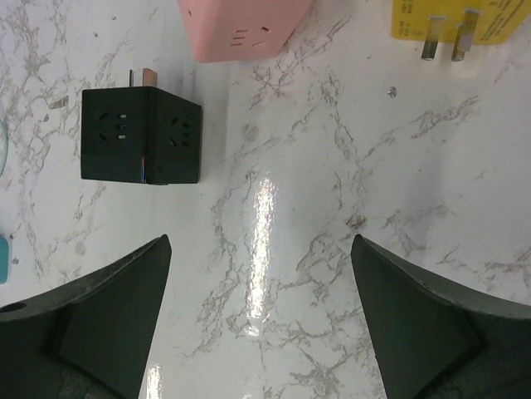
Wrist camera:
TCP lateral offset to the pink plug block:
17 millimetres left.
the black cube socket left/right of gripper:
Left.
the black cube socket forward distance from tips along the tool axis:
76 millimetres.
